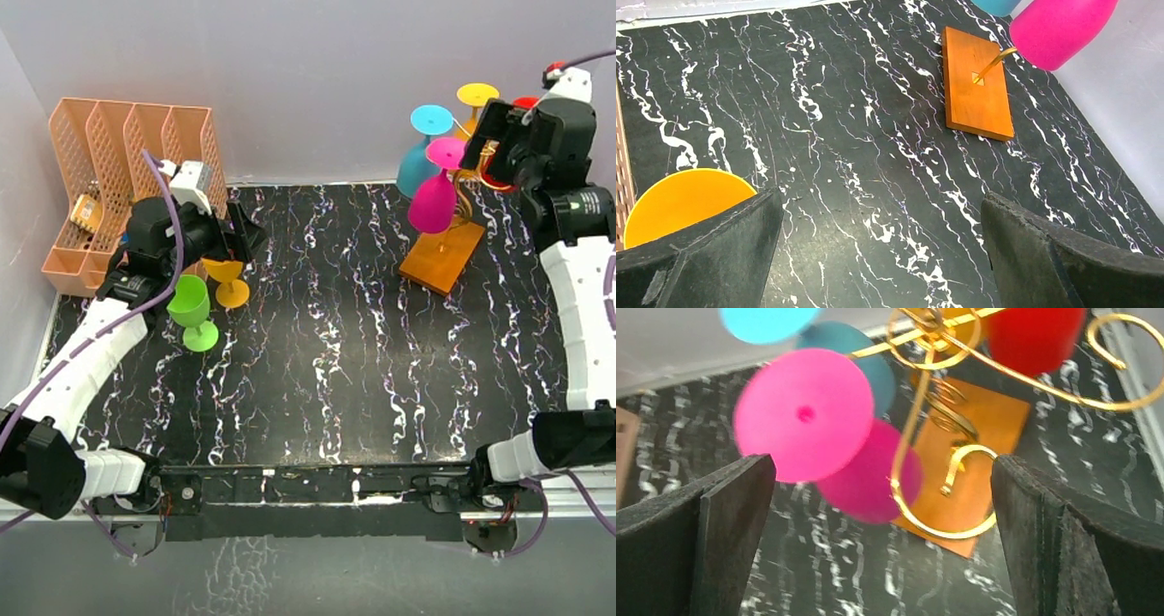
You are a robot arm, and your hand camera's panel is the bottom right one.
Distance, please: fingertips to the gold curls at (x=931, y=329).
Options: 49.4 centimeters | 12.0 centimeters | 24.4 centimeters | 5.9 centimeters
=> 12.0 centimeters
